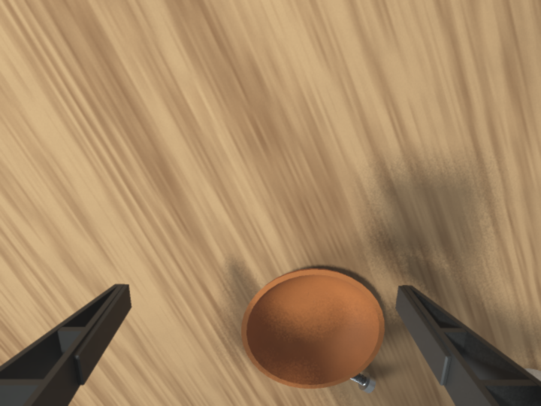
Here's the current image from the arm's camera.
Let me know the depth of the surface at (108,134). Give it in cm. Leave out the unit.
18.6
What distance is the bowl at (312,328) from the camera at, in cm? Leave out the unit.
22.0
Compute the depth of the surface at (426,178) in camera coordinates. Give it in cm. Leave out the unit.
19.3
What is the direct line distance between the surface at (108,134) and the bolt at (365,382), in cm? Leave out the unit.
21.3
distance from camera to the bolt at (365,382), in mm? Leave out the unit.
228
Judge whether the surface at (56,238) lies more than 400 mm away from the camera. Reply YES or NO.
NO
